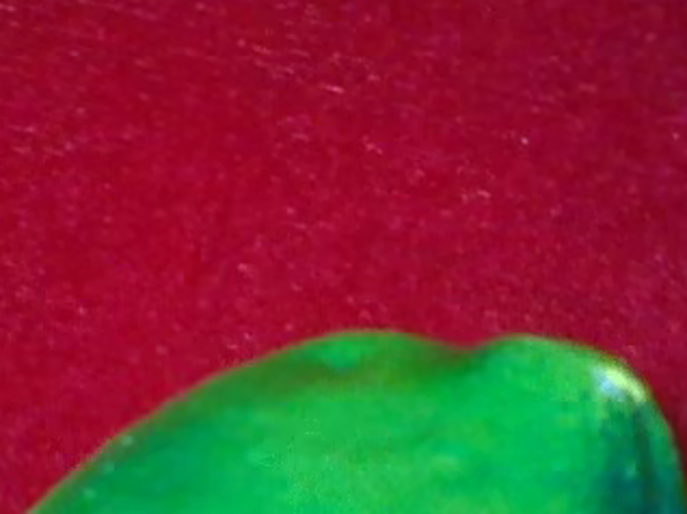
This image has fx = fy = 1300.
Q: From the camera's point of view, is the spot at pixel (x=178, y=35) more than 0.089m away?
(A) No
(B) Yes
A: B
Q: the depth at the spot at pixel (x=651, y=204)?
(A) 0.378m
(B) 0.185m
A: B
Q: How much is the distance from the spot at pixel (x=651, y=204) to the spot at pixel (x=167, y=122)?
(A) 0.141m
(B) 0.068m
(C) 0.033m
A: B
Q: Could you estimate how far the spot at pixel (x=679, y=204) is from the camera?
(A) 0.087m
(B) 0.185m
(C) 0.041m
(D) 0.394m
A: B
Q: Give the depth of the spot at pixel (x=662, y=283) relative to the camera.
(A) 0.185m
(B) 0.087m
A: A
Q: Tell me how far into the scene the spot at pixel (x=288, y=316) sits, measured from the camera.
(A) 0.330m
(B) 0.181m
A: B
Q: Estimate the distance between the camera and the spot at pixel (x=227, y=299).
(A) 0.358m
(B) 0.181m
(C) 0.254m
A: B
Q: Could you estimate how far the spot at pixel (x=167, y=122) is from the camera?
(A) 0.102m
(B) 0.181m
A: B
